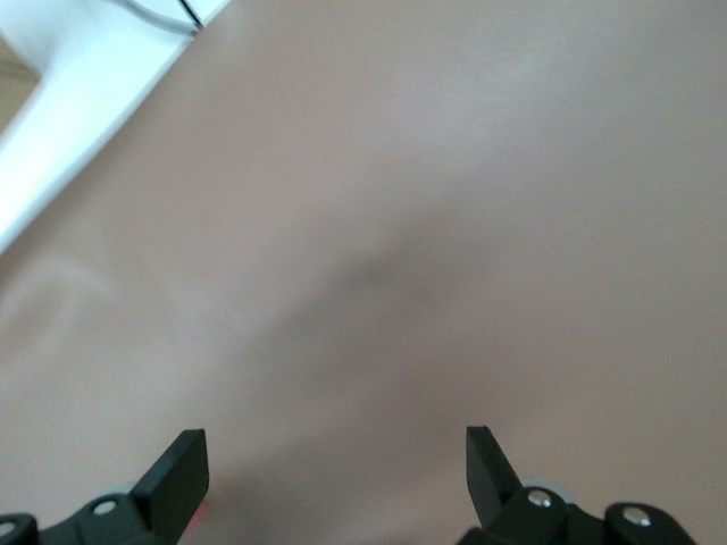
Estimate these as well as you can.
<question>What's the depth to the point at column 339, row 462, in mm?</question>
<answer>566 mm</answer>
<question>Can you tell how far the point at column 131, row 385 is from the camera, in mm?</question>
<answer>582 mm</answer>
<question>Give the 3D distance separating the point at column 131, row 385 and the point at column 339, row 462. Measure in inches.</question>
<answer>11.6 in</answer>
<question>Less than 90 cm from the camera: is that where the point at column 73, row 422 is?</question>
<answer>yes</answer>
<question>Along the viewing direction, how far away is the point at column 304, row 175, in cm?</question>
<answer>47.6 cm</answer>
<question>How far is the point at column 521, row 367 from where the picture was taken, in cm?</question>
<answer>49.7 cm</answer>
